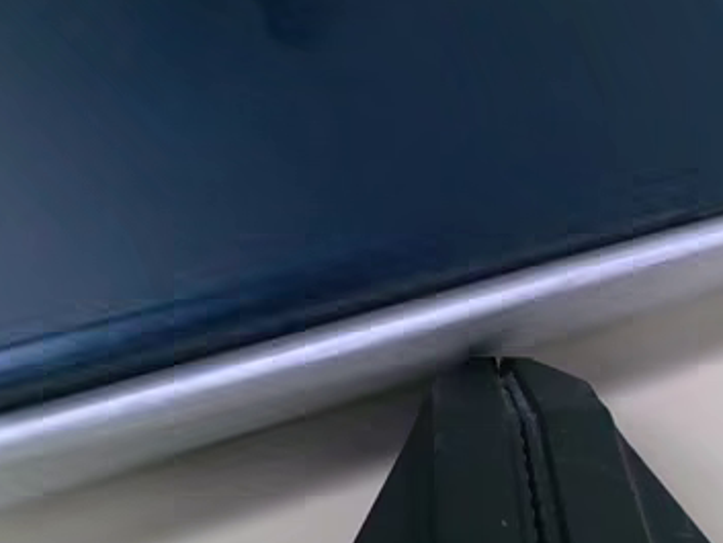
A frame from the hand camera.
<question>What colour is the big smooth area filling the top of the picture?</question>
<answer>It is dark navy blue.</answer>
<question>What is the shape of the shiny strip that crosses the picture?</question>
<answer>Long, straight and narrow</answer>
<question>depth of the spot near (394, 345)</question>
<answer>approximately 8.6 cm</answer>
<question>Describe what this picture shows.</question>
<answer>A black gripper points up towards a shiny silvery edge that runs diagonally between a dark blue surface and a pale surface.</answer>
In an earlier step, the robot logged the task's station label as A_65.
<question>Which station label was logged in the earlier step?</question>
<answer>A_65</answer>
